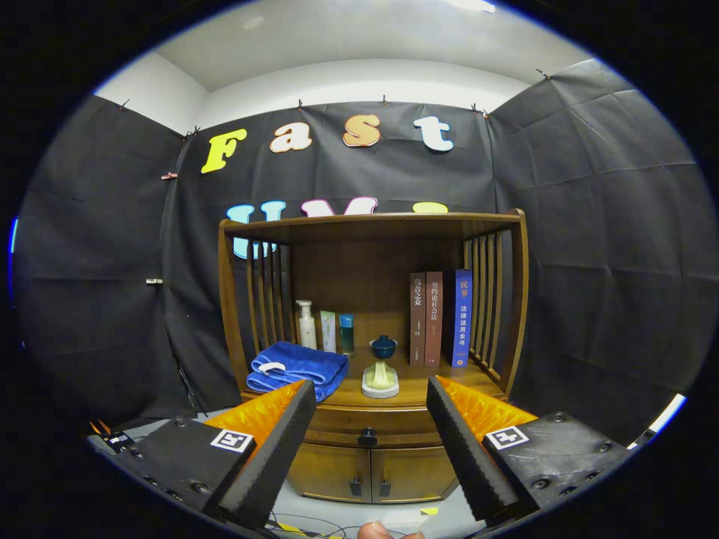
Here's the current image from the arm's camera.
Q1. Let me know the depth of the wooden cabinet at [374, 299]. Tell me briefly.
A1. The wooden cabinet at [374, 299] is at a depth of 71.7 cm.

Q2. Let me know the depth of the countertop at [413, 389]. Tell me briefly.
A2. The countertop at [413, 389] is at a depth of 43.3 cm.

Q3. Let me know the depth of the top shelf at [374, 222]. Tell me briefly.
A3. The top shelf at [374, 222] is at a depth of 40.5 cm.

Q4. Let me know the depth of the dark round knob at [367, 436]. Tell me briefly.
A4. The dark round knob at [367, 436] is at a depth of 34.5 cm.

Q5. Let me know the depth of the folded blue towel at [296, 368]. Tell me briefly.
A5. The folded blue towel at [296, 368] is at a depth of 44.1 cm.

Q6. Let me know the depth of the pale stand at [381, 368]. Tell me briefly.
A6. The pale stand at [381, 368] is at a depth of 44.2 cm.

